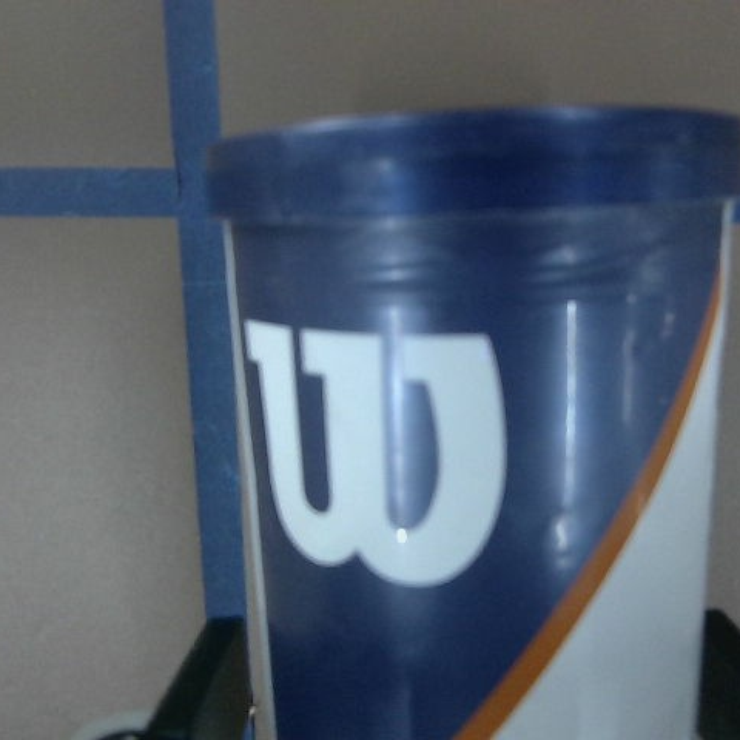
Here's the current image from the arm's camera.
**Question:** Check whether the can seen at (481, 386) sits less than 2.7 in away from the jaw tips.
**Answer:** no

